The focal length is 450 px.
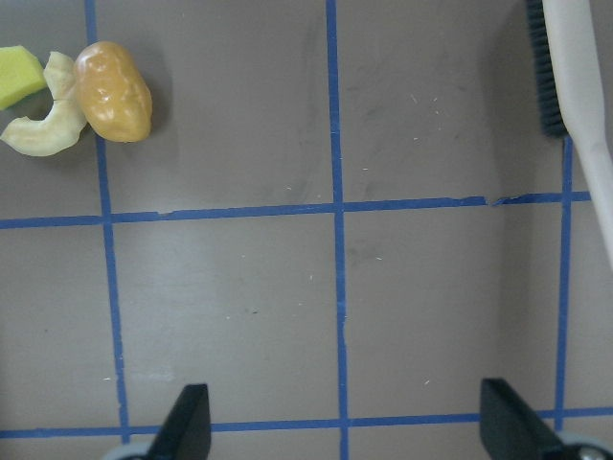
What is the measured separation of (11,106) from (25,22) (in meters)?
0.09

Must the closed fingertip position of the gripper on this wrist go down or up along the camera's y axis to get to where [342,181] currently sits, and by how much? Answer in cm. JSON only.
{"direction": "up", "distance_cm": 11.0}

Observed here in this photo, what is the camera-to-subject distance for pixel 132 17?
0.44m

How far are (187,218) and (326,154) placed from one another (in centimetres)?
16.0

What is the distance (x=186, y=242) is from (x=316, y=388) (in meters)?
0.21

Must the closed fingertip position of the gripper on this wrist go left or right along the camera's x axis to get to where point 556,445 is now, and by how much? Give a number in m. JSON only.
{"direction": "right", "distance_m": 0.050}

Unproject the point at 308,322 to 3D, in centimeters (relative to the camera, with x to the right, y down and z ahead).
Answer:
(0.1, 9.8, 48.0)

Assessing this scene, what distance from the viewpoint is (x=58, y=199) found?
0.47m

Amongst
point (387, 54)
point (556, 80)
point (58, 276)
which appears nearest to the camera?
point (556, 80)

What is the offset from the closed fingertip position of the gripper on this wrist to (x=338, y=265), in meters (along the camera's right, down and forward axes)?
(0.020, -0.021, 0.312)

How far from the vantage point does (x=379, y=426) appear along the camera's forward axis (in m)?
0.49

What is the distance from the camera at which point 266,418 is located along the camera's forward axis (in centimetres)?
49.5

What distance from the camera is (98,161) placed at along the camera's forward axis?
46.2 cm

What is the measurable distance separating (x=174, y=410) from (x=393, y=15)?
428 millimetres

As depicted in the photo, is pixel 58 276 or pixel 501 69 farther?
pixel 58 276

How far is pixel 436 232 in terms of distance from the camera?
1.531ft

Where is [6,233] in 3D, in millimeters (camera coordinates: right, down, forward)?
(-322, 2, 472)

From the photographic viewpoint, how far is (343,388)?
1.606 feet

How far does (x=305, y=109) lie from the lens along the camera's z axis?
1.485ft

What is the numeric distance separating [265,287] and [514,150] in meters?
0.29

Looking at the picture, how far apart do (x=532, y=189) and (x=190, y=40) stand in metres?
0.38

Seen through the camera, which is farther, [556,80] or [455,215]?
[455,215]

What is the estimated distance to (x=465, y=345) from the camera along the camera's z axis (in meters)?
0.48

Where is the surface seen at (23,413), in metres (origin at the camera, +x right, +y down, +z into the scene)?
(-0.320, 0.205, 0.497)

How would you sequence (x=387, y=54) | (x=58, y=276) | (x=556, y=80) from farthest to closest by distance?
(x=58, y=276) → (x=387, y=54) → (x=556, y=80)

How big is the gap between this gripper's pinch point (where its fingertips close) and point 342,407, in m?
0.36

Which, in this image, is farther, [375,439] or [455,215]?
[375,439]
